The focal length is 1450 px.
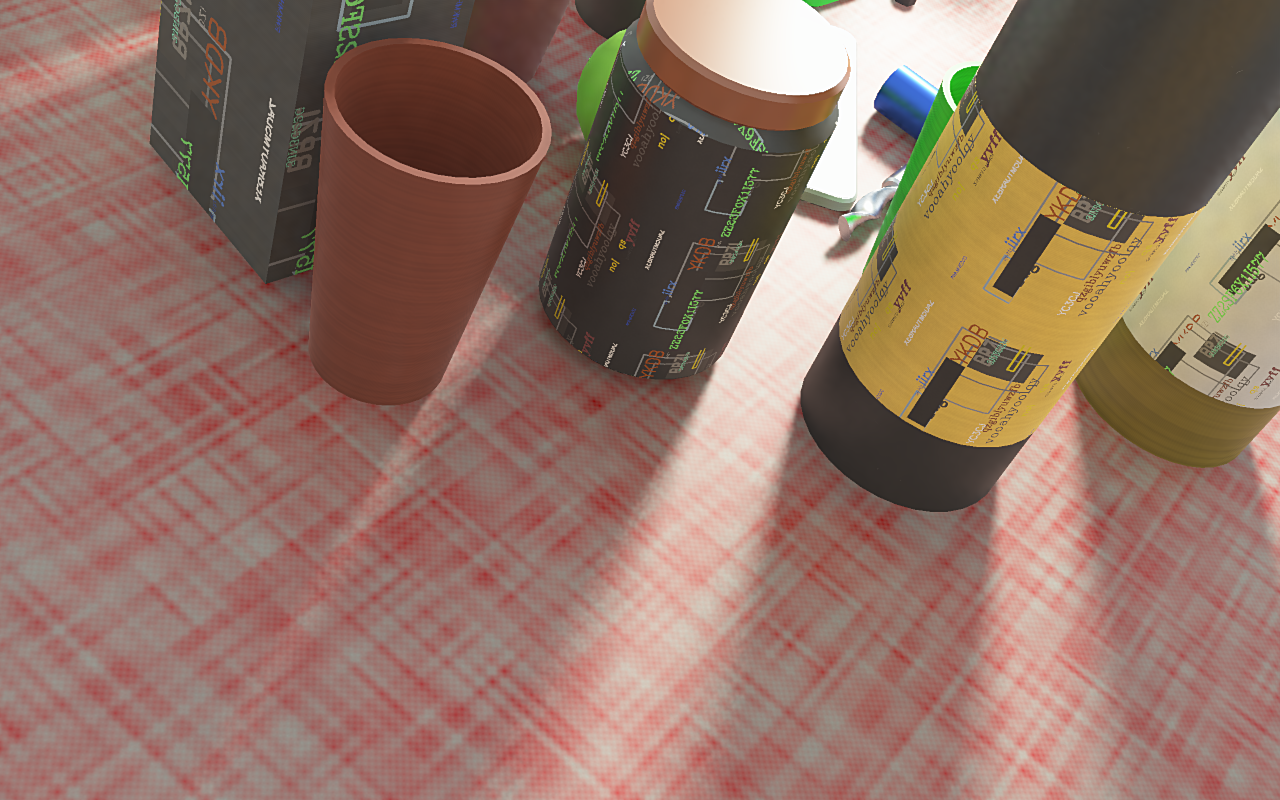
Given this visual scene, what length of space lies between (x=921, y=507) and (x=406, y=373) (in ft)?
0.674

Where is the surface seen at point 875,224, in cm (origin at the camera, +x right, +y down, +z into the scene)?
(11.1, -8.3, 68.5)

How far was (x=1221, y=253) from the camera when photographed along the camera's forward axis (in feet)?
1.881

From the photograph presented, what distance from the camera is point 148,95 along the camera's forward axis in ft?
1.935

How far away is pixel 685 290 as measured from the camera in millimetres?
526

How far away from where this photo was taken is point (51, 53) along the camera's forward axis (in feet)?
1.932

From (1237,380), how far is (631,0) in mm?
329

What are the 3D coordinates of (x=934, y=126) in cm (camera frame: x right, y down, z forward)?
(11.9, -11.0, 58.5)

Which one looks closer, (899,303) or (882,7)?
(899,303)

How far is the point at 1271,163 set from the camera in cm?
54.9

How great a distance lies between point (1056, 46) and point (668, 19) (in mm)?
125

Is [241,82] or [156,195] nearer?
[241,82]

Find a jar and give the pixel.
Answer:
(690, 179)

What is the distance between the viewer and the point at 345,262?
0.468 metres

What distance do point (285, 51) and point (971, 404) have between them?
26.6 centimetres

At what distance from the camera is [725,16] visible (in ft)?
1.619

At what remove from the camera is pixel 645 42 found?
19.03 inches

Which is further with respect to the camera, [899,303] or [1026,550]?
[1026,550]
